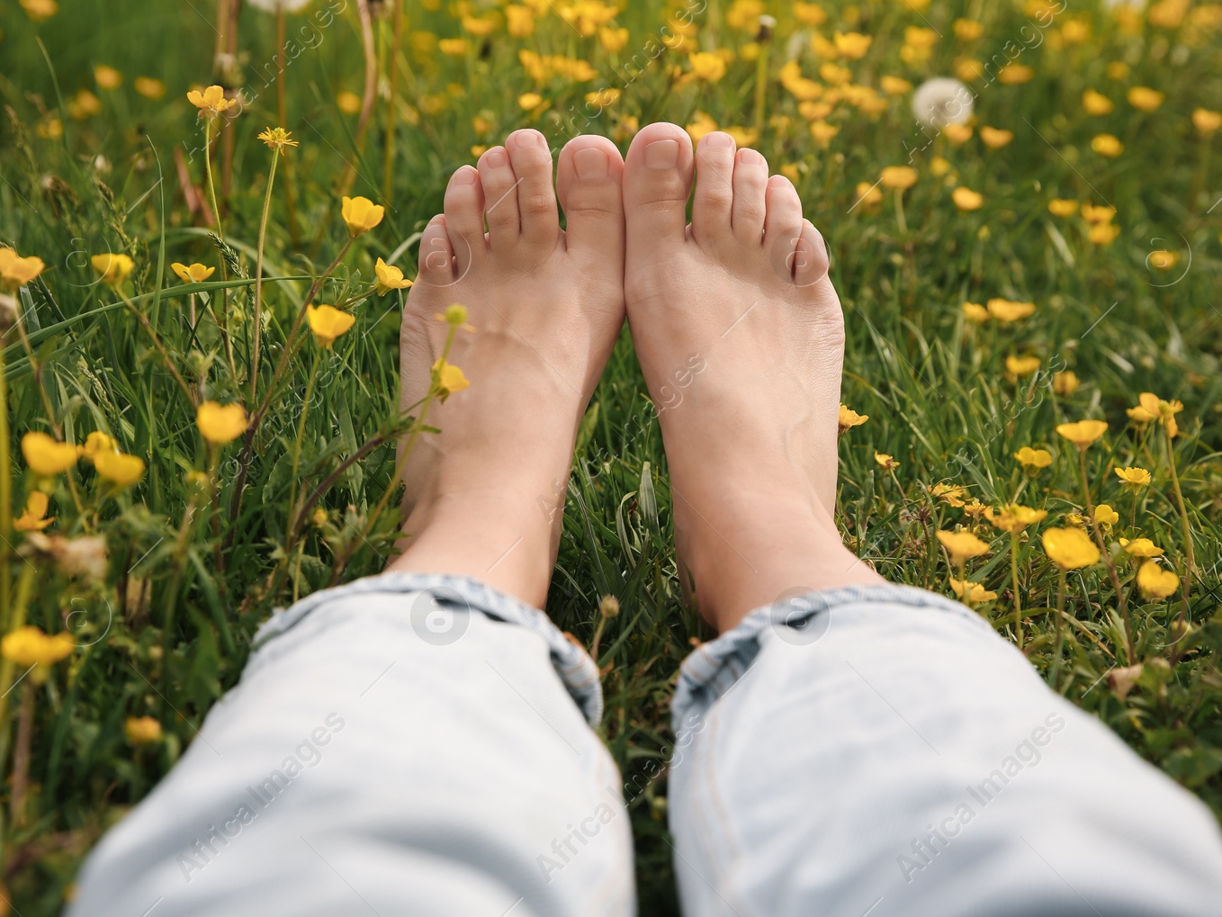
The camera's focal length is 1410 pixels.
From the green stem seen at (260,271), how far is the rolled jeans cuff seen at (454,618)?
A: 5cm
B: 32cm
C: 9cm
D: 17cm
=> D
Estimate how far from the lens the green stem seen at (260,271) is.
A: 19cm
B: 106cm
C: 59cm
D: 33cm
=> C
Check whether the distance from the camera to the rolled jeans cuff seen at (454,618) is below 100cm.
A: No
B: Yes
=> B
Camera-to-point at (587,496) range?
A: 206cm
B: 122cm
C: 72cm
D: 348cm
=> C
